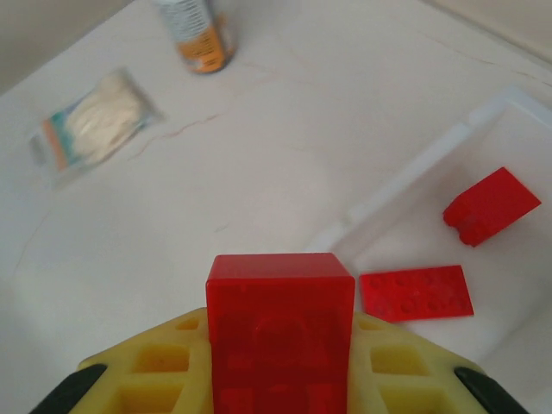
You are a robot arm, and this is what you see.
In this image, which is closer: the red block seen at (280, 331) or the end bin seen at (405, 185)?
The red block
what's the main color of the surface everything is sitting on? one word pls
White
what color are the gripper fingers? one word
Yellow
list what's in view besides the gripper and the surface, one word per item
blocks, bin, can, packet
